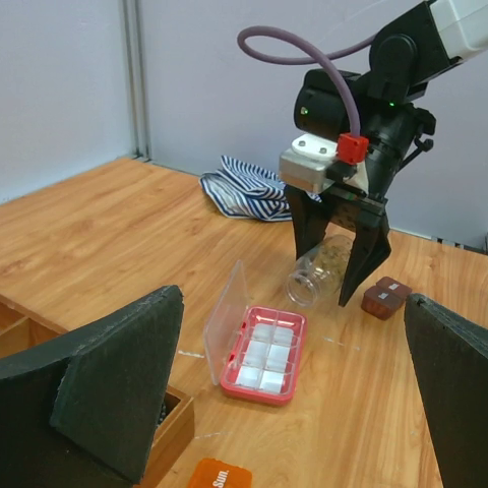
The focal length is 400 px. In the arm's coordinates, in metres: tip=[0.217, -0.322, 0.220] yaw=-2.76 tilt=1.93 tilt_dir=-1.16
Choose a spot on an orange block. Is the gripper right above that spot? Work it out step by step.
Orange block: at (212, 473)
Spot straight below the gripper: below the image
Error right in the image ≈ -0.037 m
Error up in the image ≈ 0.037 m
Image right, in the arm's axes = (cos(yaw), sin(yaw)) = (cos(-2.76), sin(-2.76)) = (-0.928, -0.372)
Image up, in the arm's axes = (-sin(yaw), cos(yaw)) = (0.372, -0.928)
Move = error right × image right + error up × image up = -0.037 × (-0.928, -0.372) + 0.037 × (0.372, -0.928) = (0.048, -0.021) m
Goal = tip + move = (0.217, -0.322) + (0.048, -0.021) = (0.265, -0.343) m
Length of the move = √(0.048² + (-0.021)²) = 0.052 m
Lined up (within 0.02 m)? 0.052 ≥ 0.02, so no
